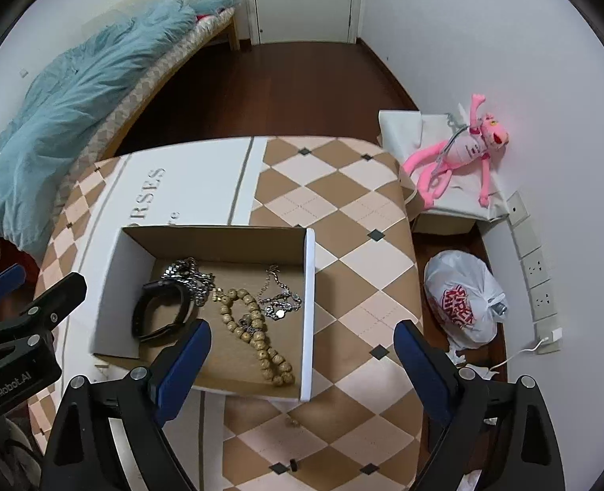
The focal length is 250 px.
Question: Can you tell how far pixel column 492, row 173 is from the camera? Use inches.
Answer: Pixel column 492, row 173 sits about 22 inches away.

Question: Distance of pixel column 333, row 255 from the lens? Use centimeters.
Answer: The camera is 25 centimeters from pixel column 333, row 255.

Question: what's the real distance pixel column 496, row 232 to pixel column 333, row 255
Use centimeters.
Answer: roughly 67 centimeters

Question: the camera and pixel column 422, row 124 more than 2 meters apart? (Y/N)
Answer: N

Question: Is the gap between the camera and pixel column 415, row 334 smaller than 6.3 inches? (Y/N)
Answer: Y

